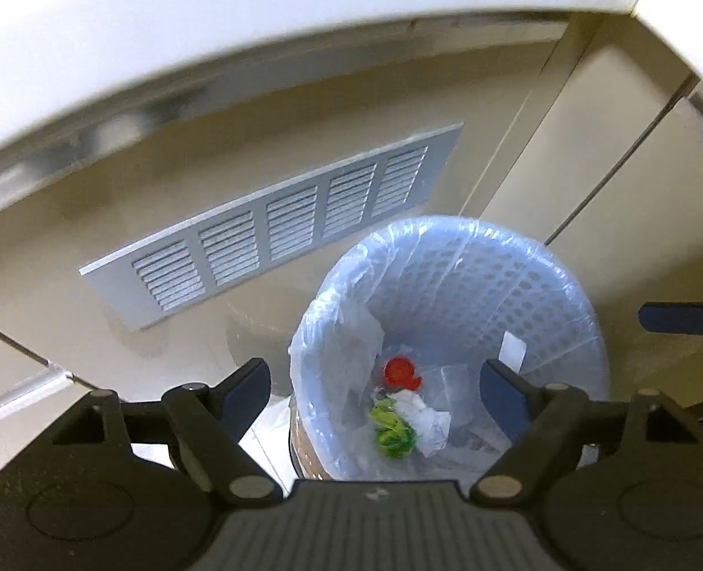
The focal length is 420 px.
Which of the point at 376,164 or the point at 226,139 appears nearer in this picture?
the point at 226,139

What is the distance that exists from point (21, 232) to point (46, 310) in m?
0.07

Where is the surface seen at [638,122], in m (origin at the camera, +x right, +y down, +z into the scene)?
(0.189, -0.106, 0.218)

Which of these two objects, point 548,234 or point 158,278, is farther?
point 548,234

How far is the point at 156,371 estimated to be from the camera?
0.32 m

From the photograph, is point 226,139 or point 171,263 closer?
point 226,139

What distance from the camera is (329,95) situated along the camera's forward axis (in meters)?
0.17

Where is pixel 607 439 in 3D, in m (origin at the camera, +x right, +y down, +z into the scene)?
(0.060, 0.038, 0.082)

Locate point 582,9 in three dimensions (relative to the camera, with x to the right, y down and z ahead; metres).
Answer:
(0.106, -0.127, 0.144)

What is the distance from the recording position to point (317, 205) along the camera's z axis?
240 mm

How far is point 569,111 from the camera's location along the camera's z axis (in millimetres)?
265

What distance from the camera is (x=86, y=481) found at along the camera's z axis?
5.6cm

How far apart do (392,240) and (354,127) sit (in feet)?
0.43

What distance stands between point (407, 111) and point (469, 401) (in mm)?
336

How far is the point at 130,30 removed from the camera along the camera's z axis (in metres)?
0.07

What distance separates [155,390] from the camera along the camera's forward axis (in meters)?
0.36

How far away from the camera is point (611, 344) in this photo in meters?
0.32

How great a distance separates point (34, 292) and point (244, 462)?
16.7 centimetres

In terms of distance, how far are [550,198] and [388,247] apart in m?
0.15

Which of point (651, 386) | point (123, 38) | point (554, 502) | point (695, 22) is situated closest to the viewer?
point (554, 502)

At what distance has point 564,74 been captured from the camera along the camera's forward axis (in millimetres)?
241

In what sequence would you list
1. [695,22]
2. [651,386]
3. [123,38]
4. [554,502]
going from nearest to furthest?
[554,502]
[123,38]
[695,22]
[651,386]

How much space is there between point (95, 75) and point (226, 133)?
0.08 m
